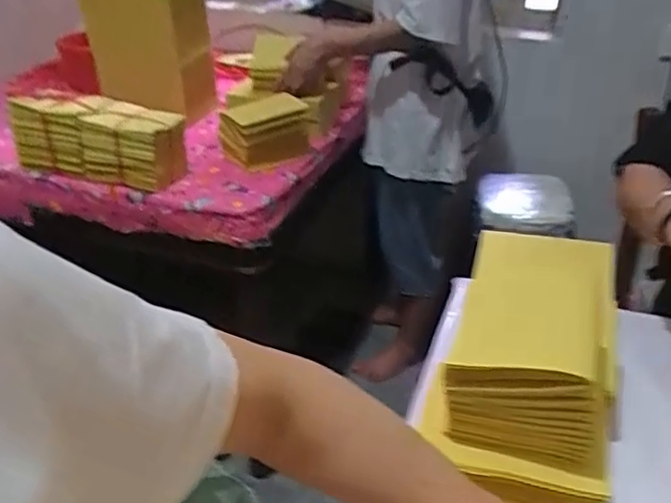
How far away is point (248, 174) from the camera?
4.534ft

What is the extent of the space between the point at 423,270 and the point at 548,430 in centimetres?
141.9

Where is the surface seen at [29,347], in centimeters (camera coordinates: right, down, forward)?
(-10.5, 3.3, 22.1)

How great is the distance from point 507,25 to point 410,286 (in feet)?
2.87

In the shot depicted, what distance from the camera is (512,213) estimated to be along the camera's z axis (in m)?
1.78

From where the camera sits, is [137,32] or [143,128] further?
[137,32]

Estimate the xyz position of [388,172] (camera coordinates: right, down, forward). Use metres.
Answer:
(0.132, -0.192, 1.534)

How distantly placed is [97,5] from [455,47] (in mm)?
865

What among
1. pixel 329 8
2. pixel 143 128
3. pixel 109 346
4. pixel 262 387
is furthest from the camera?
pixel 329 8

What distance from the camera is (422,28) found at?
1248 mm

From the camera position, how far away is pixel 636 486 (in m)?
0.59

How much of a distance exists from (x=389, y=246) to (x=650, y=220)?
1.21 meters

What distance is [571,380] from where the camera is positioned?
0.45 meters

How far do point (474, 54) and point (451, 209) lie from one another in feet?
1.46

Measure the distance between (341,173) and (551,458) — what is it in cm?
130.5

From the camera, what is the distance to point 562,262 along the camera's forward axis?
782mm

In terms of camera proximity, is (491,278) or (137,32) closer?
(491,278)

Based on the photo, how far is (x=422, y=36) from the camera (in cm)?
127.7

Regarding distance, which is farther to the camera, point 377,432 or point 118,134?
point 118,134

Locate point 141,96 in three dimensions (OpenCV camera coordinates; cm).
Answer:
(-48.2, -38.8, 161.9)

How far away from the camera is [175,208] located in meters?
1.24

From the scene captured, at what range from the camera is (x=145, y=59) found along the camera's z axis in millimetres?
1557

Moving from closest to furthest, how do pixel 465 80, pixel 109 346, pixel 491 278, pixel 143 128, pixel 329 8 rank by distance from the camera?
pixel 109 346
pixel 491 278
pixel 143 128
pixel 465 80
pixel 329 8
